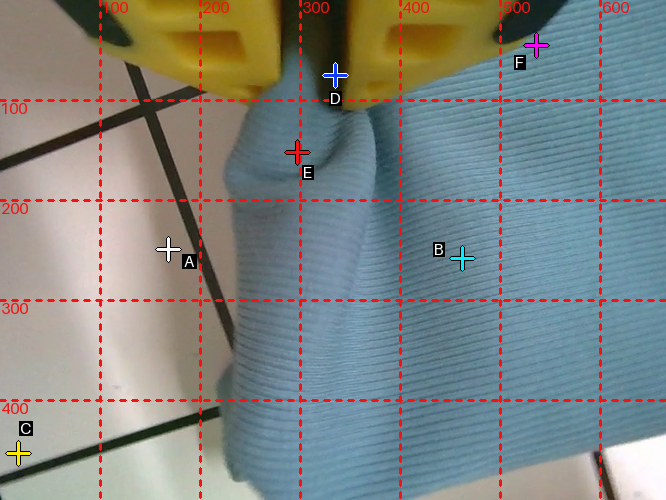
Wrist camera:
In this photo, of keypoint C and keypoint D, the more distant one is keypoint C.
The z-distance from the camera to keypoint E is 3.1 inches.
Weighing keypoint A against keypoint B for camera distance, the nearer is keypoint B.
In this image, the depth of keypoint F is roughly 4.6 inches.
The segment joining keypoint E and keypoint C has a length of 6.0 inches.
